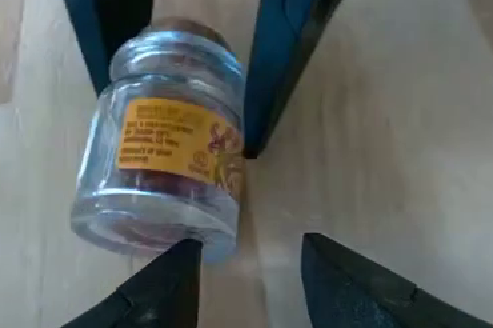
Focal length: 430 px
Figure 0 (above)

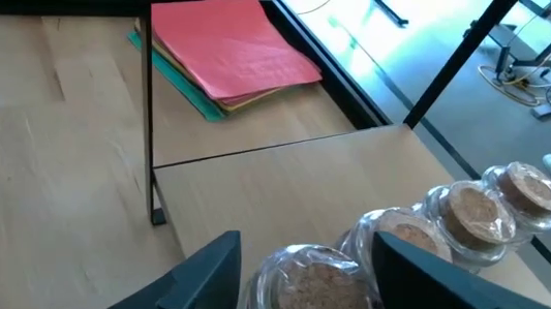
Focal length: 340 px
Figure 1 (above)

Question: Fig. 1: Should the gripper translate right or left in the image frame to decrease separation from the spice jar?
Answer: right

